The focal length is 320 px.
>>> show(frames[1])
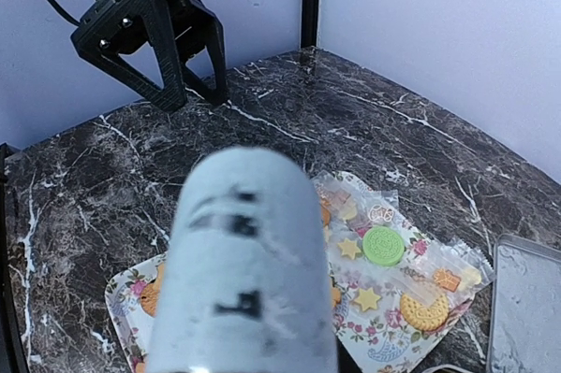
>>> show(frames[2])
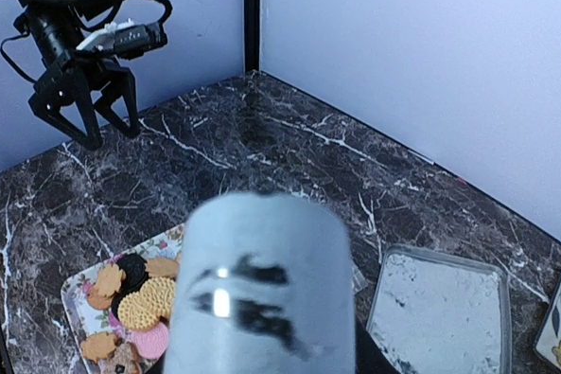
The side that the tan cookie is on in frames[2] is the left.
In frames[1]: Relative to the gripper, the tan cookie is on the right.
